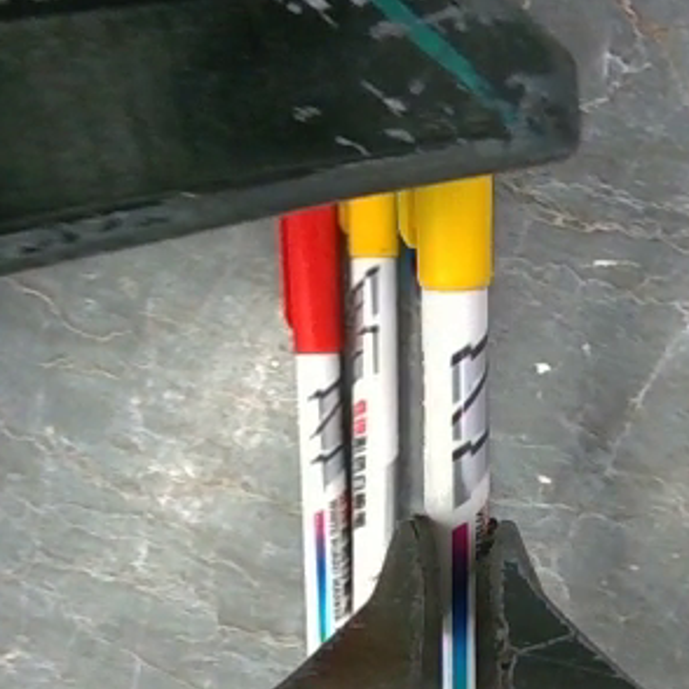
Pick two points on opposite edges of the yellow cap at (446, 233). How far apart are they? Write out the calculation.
Actual size: about 1.1 cm
Opposite edges: (415, 233), (490, 233)
Size in pixels = 490 - 415 = 75 px
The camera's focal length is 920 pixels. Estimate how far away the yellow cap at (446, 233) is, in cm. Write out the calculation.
Depth = focal length * actual size / size in pixels = 920 * 1.1 / 75 = 13.5 cm
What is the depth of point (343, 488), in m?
0.21
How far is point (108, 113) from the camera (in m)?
0.09
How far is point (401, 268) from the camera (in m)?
0.21
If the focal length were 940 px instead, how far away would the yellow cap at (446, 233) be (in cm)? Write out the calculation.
Depth = focal length * actual size / size in pixels = 940 * 1.1 / 75 = 13.8 cm
